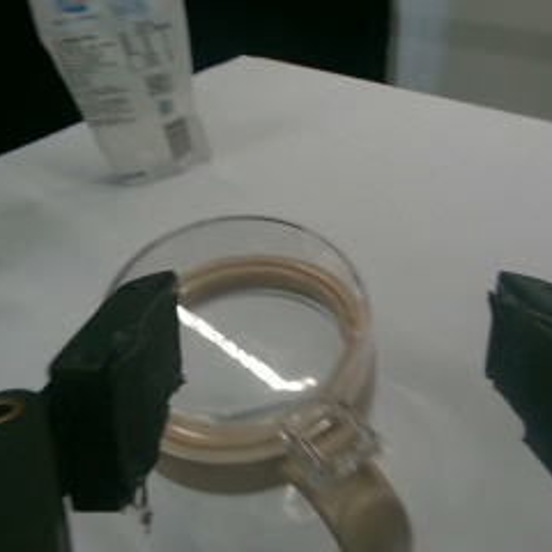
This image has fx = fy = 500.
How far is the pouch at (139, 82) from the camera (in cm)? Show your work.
True span ≈ 9.1 cm
Endpoints: (72, 94), (192, 73)
Apparent span = √((192 - 72)² + (94 - 73)²) = 122 px
Distance from the camera = focal length × true span / apparent span = 500 × 9.1 / 122 = 37.3 cm
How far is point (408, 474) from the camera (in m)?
0.209
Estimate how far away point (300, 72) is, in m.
0.575
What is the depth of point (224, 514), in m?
0.204
